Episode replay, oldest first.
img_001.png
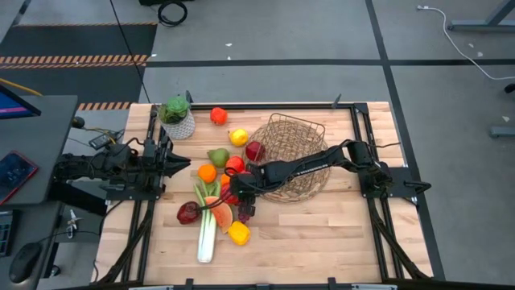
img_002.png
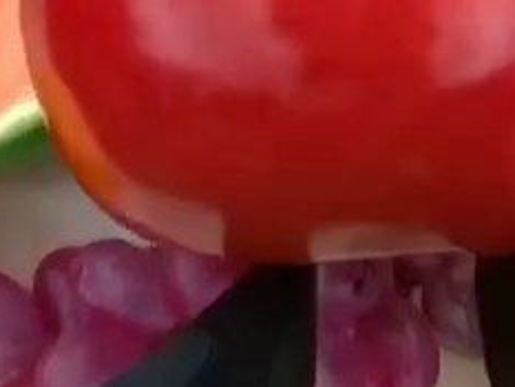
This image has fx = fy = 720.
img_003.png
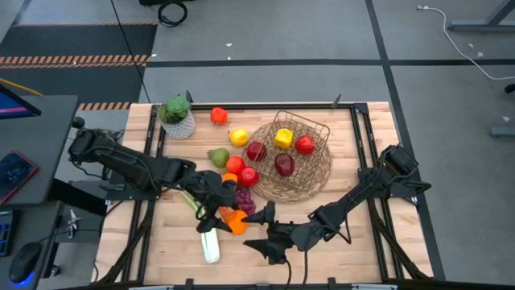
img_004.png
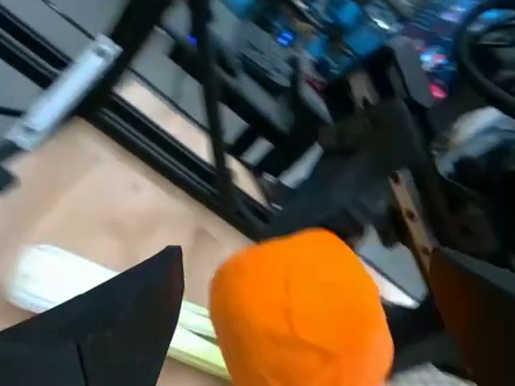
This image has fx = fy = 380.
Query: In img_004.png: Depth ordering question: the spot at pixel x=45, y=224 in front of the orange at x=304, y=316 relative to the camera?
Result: No
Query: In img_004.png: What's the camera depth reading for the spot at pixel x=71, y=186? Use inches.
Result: Around 15.6 in.
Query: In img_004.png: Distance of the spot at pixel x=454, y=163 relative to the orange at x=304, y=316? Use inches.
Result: Somewhere around 4.3 in.
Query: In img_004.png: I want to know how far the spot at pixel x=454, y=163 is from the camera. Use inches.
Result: I'd say 6.9 in.
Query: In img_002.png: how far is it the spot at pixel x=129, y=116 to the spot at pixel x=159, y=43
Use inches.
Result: About 0.4 in, straight-line.
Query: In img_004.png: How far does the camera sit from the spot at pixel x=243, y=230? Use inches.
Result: 21.5 in or so.
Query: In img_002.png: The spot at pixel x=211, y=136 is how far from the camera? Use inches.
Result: That's 2.8 in.
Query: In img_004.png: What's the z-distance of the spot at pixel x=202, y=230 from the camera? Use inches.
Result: It's about 19.4 in away.
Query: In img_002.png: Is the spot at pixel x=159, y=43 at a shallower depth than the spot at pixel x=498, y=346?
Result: Yes
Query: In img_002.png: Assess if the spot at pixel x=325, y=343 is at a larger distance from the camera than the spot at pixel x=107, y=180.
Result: Yes
